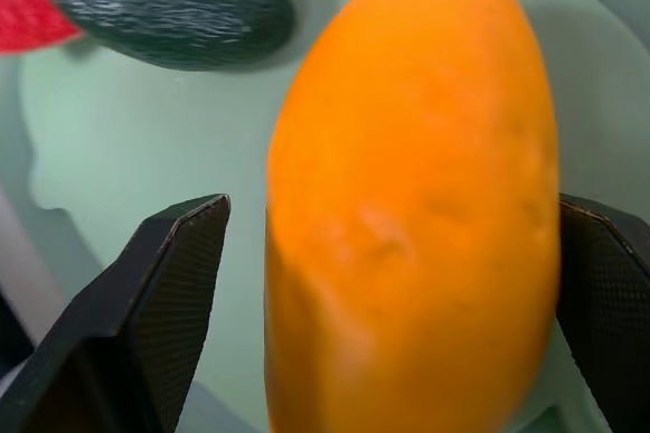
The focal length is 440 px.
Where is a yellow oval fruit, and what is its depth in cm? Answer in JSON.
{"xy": [413, 261], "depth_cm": 6.4}
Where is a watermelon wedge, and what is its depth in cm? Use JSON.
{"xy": [22, 20], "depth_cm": 19.0}
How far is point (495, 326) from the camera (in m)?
0.066
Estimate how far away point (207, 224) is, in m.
0.084
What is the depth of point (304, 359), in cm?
6.9
